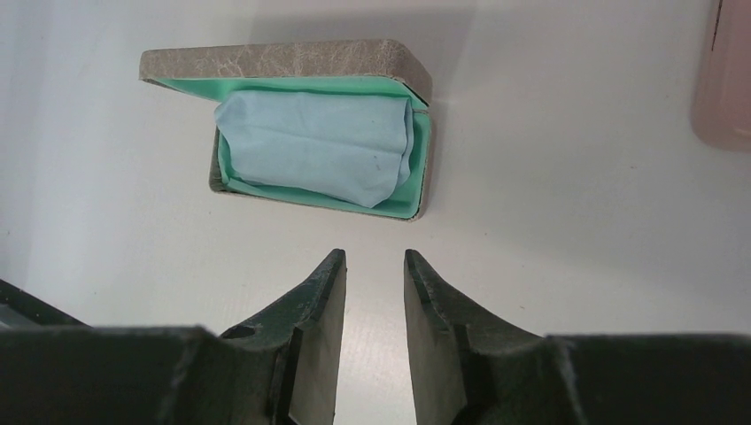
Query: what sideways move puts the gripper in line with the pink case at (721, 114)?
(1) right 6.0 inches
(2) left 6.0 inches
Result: 1
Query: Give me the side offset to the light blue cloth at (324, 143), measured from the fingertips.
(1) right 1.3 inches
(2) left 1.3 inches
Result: 2
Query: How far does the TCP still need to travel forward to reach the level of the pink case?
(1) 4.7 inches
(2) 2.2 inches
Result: 2
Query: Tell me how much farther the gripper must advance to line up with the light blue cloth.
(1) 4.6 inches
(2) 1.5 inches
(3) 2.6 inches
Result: 1
